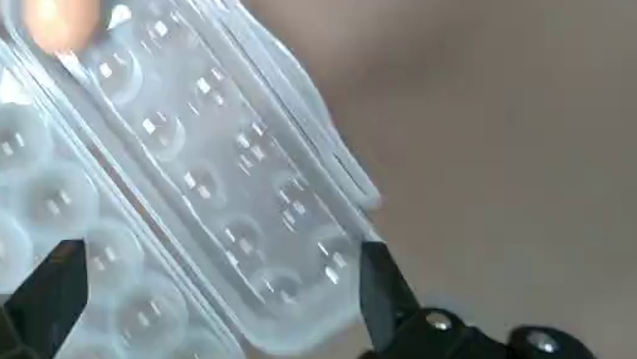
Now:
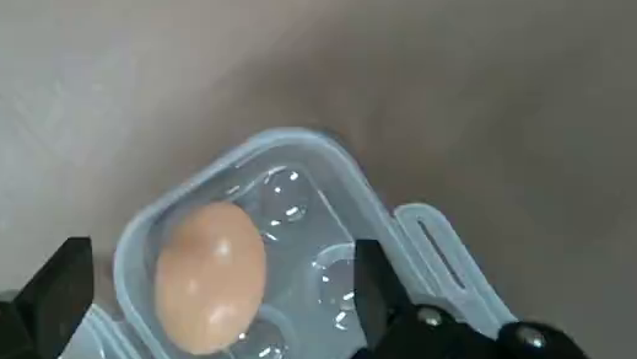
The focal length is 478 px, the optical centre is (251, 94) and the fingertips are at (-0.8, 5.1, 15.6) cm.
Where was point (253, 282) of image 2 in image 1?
[88, 8]
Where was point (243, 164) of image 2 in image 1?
out of view
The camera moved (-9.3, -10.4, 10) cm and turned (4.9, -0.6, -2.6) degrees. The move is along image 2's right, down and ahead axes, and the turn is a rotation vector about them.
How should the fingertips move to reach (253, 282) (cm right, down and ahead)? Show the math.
Same point in image 1: (88, 8)
Lens distortion: small
Without the rotation = (88, 8) rotated by (-4.9, 0.6, 2.6) degrees = (99, 43)
Parallax in y = 43 - 282 = -239 px
Pixels from centre = 43 - 94 = -51 px
Depth = (focal length * move down - pixels from centre * move ahead) / parallax = (478 * (-10.4) - (-51) * 10) / (-239) = (-4971.2 - (-510)) / (-239) = -4461.2 / (-239) = 18.7 cm
Right of the camera = (x - centre x) * depth / focal length = (253 - 251) * 18.7 / 478 = 0.1 cm
Down from the camera = (y - centre y) * depth / focal length = (282 - 94) * 18.7 / 478 = 7.4 cm
From the fingertips = (right, down, depth) - fingertips = (0.1, 7.4, 18.7) - (-0.8, 5.1, 15.6) = (0.9, 2.3, 3.1) cm
Between the fingers? no
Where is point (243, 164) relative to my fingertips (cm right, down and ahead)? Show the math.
Same point in image 1: out of view, so can't triangulate
Depth by eye ≈ 20.0 cm
Right of the camera = (x - centre x) * depth / focal length = (243 - 251) * 20.0 / 478 = -0.3 cm
Down from the camera = (y - centre y) * depth / focal length = (164 - 94) * 20.0 / 478 = 2.9 cm
From the fingertips = (right, down, depth) - fingertips = (-0.3, 2.9, 20.0) - (-0.8, 5.1, 15.6) = (0.5, -2.2, 4.4) cm
Between the fingers? no
